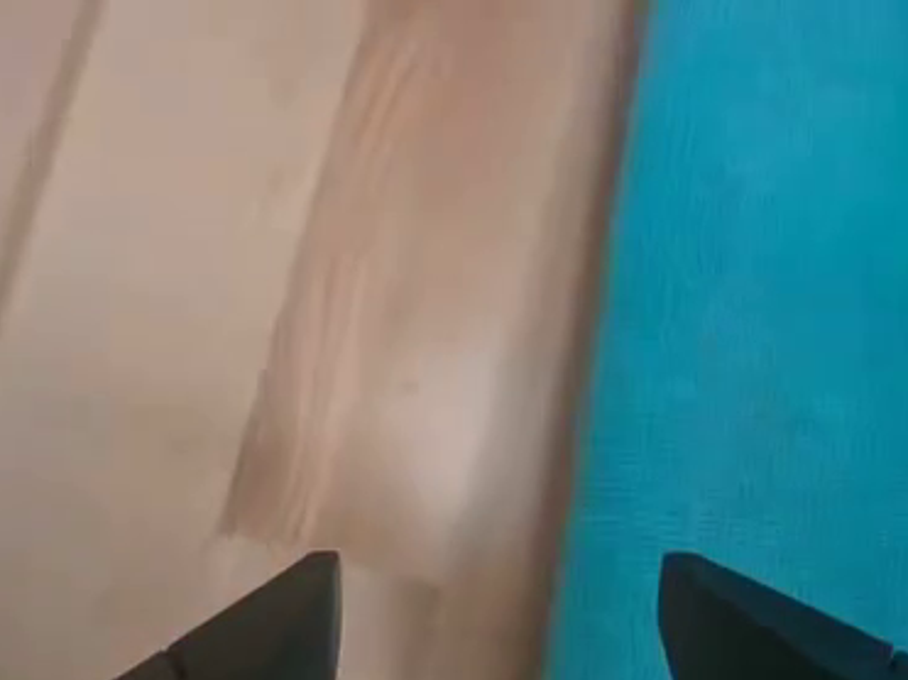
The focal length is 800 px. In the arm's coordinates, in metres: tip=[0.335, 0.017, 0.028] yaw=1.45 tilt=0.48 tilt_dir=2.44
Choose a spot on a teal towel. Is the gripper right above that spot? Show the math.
Teal towel: pixel (877, 304)
Going straight down, the gripper lands at: (421, 552)
Offset right in the picture ≈ 0.106 m
Offset up in the picture ≈ 0.053 m
Picture right, in the arm's axes = (cos(yaw), sin(yaw)) = (cos(1.45), sin(1.45)) = (0.121, 0.993)
Picture up, in the arm's axes = (-sin(yaw), cos(yaw)) = (-0.993, 0.121)
Move = offset right × picture right + offset up × picture up = 0.106 × (0.121, 0.993) + 0.053 × (-0.993, 0.121) = (-0.040, 0.112) m
Target = tip + move = (0.335, 0.017) + (-0.040, 0.112) = (0.295, 0.129) m
Length of the move = √((-0.040)² + 0.112²) = 0.119 m
Lined up (within 0.02 m)? 0.119 ≥ 0.02, so no
